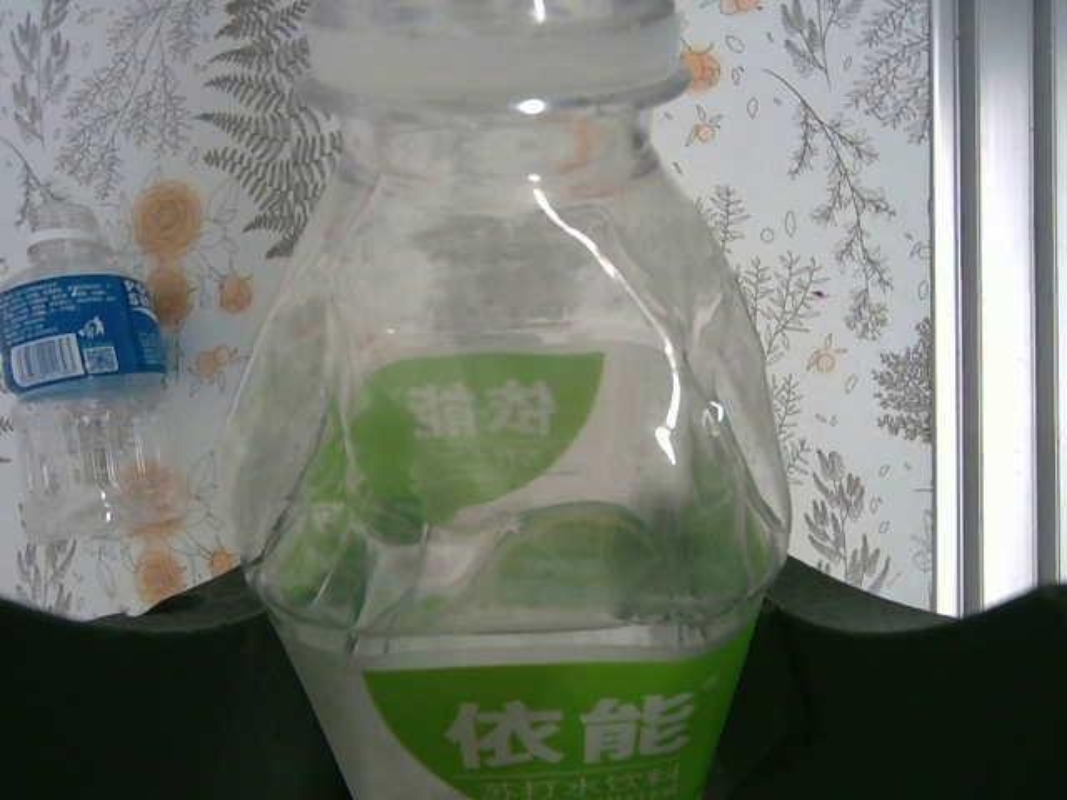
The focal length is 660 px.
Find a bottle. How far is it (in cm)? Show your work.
Location: (554, 334)
Edges: (235, 400), (769, 400)
Size in pixels = 769 - 235 = 534 px
Actual size: about 25.4 cm
Depth = focal length * actual size / size in pixels = 660 * 25.4 / 534 = 31.4 cm
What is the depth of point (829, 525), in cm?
28.8
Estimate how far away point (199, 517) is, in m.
0.335
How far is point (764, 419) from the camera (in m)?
0.293
